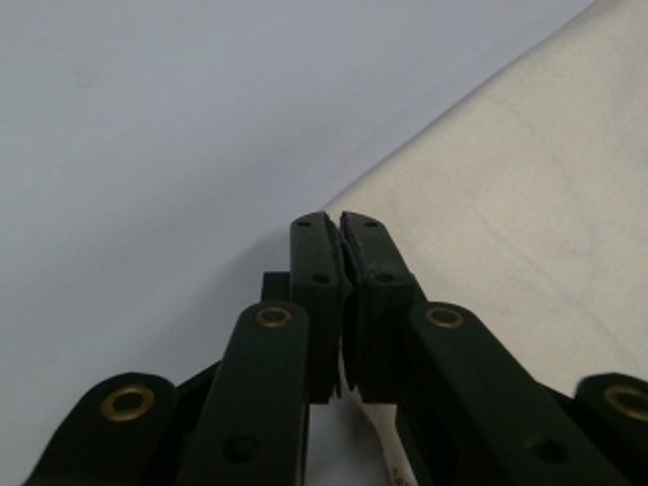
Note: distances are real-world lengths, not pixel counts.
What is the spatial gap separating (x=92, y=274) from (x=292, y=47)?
3.67 inches

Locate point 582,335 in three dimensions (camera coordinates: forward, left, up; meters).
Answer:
(0.116, -0.066, -0.024)

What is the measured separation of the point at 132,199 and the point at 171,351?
0.043 m

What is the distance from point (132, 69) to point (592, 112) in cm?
14.8

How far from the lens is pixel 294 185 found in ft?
0.405

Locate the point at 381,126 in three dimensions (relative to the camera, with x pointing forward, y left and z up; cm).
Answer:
(13.5, -1.7, 3.5)

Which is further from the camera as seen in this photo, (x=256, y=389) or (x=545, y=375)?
(x=545, y=375)

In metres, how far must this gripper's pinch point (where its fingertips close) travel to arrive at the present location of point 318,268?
0.029

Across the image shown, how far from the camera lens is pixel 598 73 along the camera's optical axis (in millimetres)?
156

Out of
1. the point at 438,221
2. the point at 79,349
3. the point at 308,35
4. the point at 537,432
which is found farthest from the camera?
the point at 308,35

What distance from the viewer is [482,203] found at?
0.128 meters

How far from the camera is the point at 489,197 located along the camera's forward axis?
5.10 inches

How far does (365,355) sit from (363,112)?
82 mm

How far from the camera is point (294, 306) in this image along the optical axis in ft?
0.252

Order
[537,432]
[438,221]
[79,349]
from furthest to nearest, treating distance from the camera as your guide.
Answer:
[438,221]
[79,349]
[537,432]

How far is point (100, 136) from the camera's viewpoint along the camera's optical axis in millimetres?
122

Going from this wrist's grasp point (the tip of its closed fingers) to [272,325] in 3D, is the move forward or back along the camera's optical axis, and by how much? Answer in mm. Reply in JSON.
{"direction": "back", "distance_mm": 42}

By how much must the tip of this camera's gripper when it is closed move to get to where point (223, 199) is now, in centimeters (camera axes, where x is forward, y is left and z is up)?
(0.5, 3.1, 1.9)

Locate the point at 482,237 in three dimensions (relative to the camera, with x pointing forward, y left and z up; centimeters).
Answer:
(12.4, -4.4, 0.1)

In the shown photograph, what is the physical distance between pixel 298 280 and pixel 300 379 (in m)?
0.025

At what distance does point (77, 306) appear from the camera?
0.341 feet

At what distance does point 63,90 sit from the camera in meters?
0.127

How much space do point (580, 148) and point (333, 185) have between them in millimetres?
80

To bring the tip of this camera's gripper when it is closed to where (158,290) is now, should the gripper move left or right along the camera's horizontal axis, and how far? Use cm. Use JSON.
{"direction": "left", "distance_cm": 4.5}

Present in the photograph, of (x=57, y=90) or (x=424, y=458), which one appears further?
(x=57, y=90)

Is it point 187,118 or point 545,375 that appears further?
point 187,118

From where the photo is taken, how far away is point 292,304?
0.078 m
